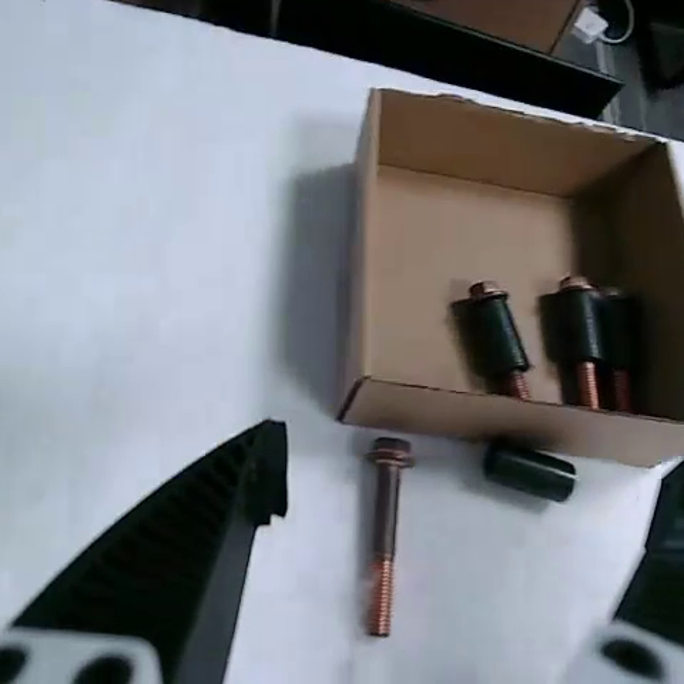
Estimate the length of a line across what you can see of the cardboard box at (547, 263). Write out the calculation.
Physical size ≈ 15.9 cm
Opposite edges: (534, 448), (558, 121)
Size in the image = √((558 − 534)² + (448 − 121)²) = 328 px
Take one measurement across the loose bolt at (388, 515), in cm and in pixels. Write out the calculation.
Physical size ≈ 7.2 cm
Opposite edges: (387, 636), (390, 438)
Size in the image = √((390 − 387)² + (636 − 438)²) = 198 px
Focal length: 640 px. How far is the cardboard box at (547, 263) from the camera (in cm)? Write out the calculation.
Distance = focal length × physical size ÷ size in the image = 640 × 15.9 ÷ 328 = 31.0 cm
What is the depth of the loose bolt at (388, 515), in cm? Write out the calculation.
Distance = focal length × physical size ÷ size in the image = 640 × 7.2 ÷ 198 = 23.3 cm
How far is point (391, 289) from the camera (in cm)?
31.0
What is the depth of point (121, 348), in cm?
27.8
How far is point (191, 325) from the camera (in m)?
0.288
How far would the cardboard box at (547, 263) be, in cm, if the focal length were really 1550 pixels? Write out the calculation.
Distance = focal length × physical size ÷ size in the image = 1550 × 15.9 ÷ 328 = 75.1 cm
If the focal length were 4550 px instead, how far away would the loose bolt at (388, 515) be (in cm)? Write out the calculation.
Distance = focal length × physical size ÷ size in the image = 4550 × 7.2 ÷ 198 = 165.5 cm
